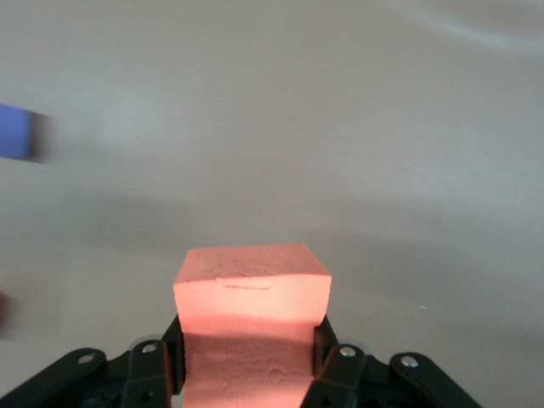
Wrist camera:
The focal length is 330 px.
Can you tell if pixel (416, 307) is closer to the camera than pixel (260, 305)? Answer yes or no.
no
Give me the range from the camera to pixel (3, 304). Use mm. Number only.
429
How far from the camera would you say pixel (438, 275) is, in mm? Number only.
432
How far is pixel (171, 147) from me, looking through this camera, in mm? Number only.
406
